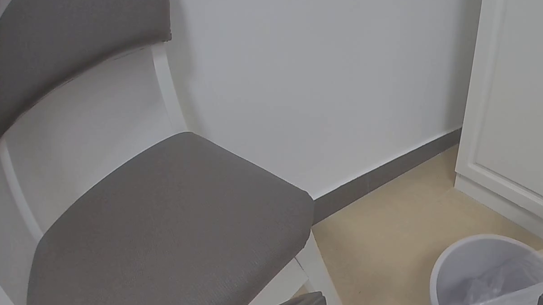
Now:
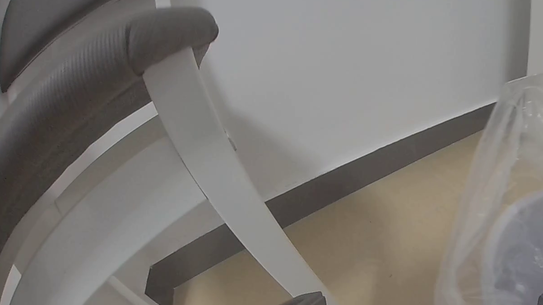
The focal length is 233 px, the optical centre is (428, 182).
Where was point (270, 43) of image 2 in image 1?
[256, 104]
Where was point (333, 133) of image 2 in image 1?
[304, 176]
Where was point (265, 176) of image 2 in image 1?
hidden
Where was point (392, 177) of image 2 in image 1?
[350, 207]
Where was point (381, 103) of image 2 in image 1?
[343, 149]
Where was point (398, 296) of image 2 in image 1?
out of view
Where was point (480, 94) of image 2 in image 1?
[422, 134]
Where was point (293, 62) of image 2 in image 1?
[275, 121]
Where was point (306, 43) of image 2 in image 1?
[286, 104]
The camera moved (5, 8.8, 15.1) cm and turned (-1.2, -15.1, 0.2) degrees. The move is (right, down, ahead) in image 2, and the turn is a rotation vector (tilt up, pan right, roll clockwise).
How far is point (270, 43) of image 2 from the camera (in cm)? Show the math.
Same point in image 1: (256, 104)
Lens distortion: too large to triangulate
Depth ~ 35.1 cm
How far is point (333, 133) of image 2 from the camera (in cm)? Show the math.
Same point in image 1: (304, 176)
Lens distortion: too large to triangulate
Depth ~ 53.2 cm
